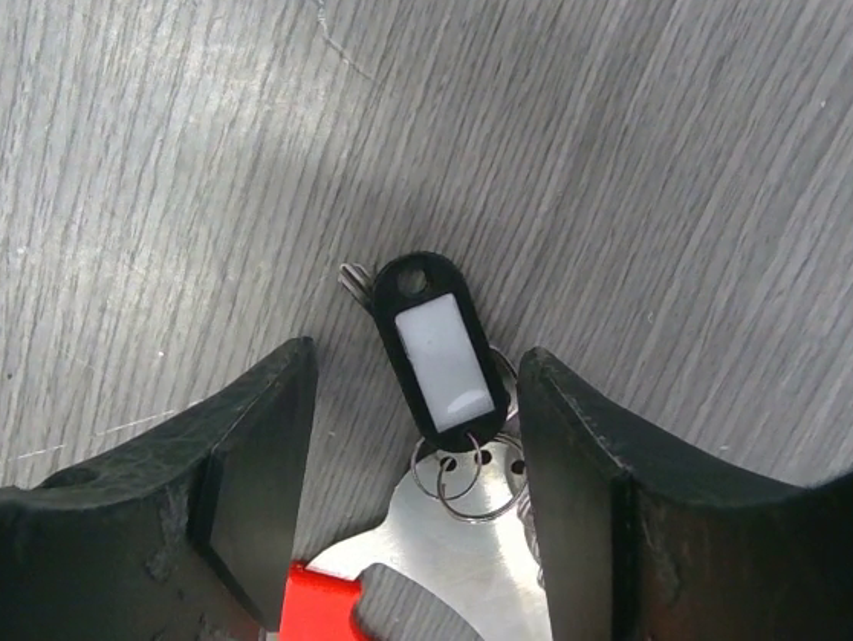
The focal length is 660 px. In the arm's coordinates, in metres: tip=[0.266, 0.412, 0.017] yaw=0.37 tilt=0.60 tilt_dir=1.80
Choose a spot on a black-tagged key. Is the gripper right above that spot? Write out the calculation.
Black-tagged key: at (442, 351)
Going straight down, the gripper lands at: (414, 361)
Gap right in the picture ≈ 0.006 m
Gap up in the picture ≈ 0.003 m
Picture right, in the arm's axes = (cos(yaw), sin(yaw)) = (cos(0.37), sin(0.37)) = (0.932, 0.362)
Picture up, in the arm's axes = (-sin(yaw), cos(yaw)) = (-0.362, 0.932)
Move = gap right × picture right + gap up × picture up = 0.006 × (0.932, 0.362) + 0.003 × (-0.362, 0.932) = (0.005, 0.005) m
Goal = tip + move = (0.266, 0.412) + (0.005, 0.005) = (0.271, 0.417) m
Length of the move = √(0.005² + 0.005²) = 0.007 m
Lined up (within 0.02 m)? 0.007 < 0.02, so yes
